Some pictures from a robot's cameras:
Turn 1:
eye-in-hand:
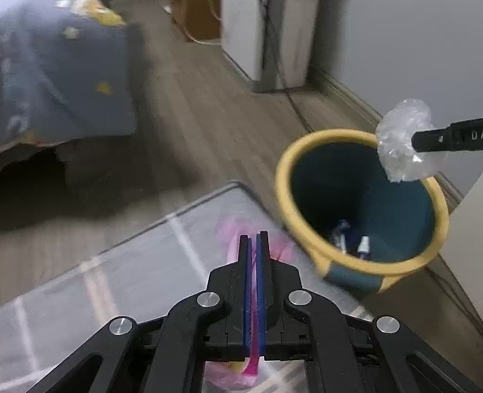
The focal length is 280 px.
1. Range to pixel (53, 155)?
29.9 inches
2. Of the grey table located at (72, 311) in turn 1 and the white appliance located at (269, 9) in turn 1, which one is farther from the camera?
The white appliance
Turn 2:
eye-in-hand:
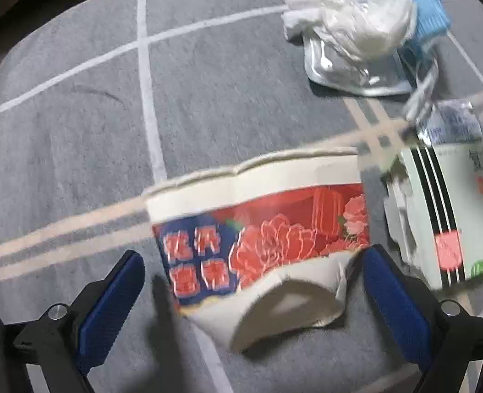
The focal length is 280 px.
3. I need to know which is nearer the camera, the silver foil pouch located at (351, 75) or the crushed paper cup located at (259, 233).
The crushed paper cup
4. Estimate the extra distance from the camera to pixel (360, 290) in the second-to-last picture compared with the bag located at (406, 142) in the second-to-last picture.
2.7 inches
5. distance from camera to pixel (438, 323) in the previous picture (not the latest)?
18.3 inches
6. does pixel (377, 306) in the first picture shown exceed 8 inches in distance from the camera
Yes
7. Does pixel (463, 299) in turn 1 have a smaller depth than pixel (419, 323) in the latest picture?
No
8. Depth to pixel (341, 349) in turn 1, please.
2.3 inches
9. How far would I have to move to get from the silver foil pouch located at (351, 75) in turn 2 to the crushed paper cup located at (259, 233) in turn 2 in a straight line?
4.4 inches
